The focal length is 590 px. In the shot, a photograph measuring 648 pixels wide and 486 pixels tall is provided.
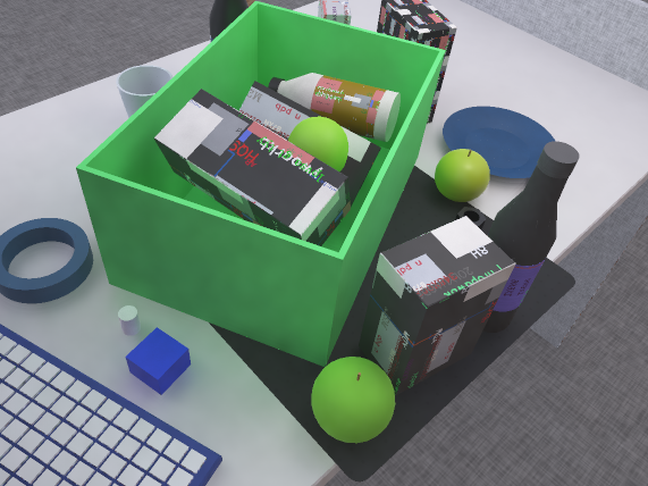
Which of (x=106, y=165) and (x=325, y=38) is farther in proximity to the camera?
(x=325, y=38)

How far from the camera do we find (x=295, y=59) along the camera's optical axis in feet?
2.68

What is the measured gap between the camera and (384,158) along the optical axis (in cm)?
84.8

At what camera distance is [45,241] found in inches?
27.32

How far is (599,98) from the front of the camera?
1.01 meters

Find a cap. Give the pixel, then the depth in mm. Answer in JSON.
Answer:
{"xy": [129, 320], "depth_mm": 600}

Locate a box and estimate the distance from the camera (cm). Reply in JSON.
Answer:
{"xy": [254, 170], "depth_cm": 56.0}

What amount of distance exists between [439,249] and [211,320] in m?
0.26

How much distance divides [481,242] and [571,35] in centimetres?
73.8

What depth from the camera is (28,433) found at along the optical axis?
0.52m

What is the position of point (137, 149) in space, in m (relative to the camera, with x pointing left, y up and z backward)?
(0.194, 0.098, -0.615)

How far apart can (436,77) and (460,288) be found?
0.34 metres

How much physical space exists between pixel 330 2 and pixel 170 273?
447mm

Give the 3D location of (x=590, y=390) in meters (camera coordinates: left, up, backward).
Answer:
(-0.637, -0.351, -1.425)

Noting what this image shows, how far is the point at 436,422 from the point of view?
4.372ft

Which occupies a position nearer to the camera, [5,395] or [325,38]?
[5,395]

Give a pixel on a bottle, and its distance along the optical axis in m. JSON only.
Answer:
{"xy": [344, 102], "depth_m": 0.724}

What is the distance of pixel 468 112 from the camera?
921mm

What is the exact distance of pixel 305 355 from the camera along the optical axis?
612mm
